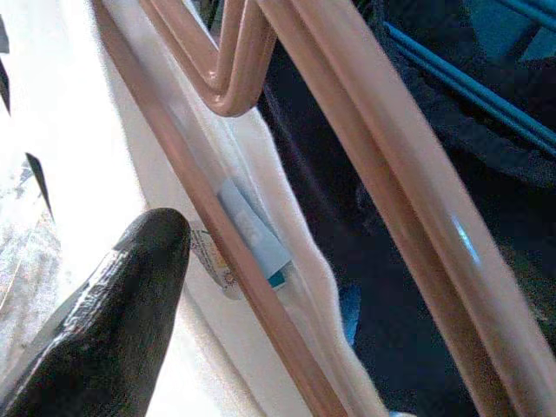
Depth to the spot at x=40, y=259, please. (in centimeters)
71.1 centimetres
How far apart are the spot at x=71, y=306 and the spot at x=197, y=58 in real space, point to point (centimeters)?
6.4 centimetres
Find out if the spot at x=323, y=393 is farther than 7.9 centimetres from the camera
yes
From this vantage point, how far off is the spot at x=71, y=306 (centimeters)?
6.2 centimetres
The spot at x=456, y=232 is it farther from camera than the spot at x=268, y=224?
no
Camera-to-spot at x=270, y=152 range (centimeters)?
10.9 centimetres
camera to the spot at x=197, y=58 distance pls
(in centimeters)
8.8 centimetres
